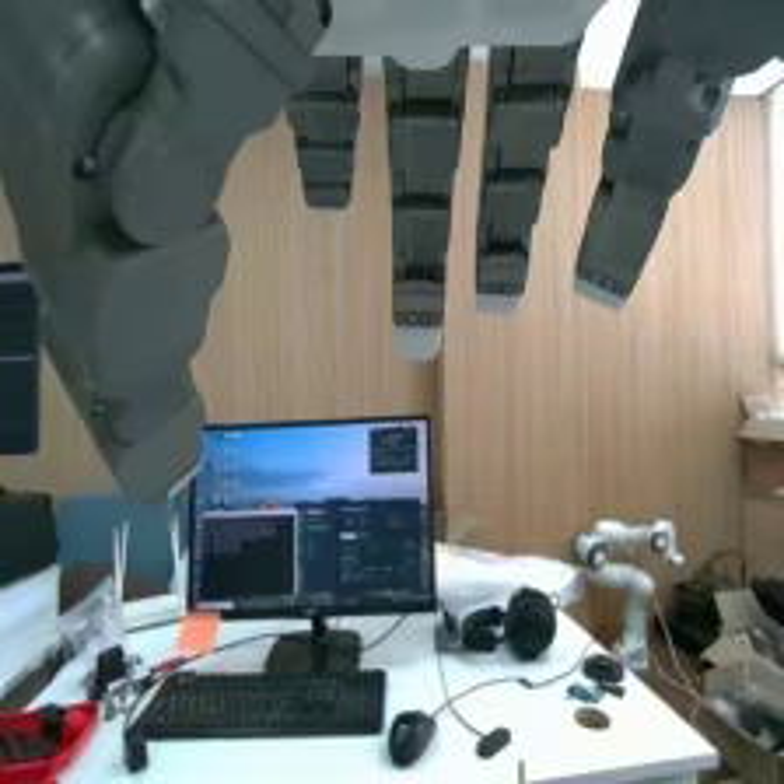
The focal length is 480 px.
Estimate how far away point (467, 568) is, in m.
1.143
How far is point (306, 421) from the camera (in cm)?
109.5
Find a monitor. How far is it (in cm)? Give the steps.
Position in the image: (299, 519)
Edge pixels: (194, 524), (432, 515)
Apparent size = sqrt((432 - 194)^2 + (524 - 515)^2) = 238 px
Actual size ≈ 52.8 cm
Distance from the camera = focal length * actual size / apparent size = 480 * 52.8 / 238 = 106.5 cm
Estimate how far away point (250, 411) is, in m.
2.721
